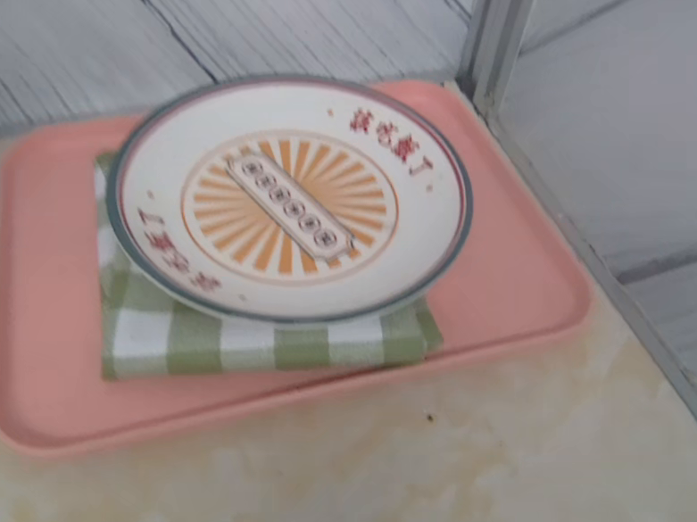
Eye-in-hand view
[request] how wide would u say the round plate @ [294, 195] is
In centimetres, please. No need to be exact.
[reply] 19 centimetres
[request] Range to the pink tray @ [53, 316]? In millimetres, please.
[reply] 299 millimetres
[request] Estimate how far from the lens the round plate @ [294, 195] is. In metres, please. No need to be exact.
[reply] 0.33 metres
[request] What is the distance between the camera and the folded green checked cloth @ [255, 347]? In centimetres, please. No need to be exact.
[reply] 27 centimetres
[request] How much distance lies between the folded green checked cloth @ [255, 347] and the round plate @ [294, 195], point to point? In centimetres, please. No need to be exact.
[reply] 9 centimetres
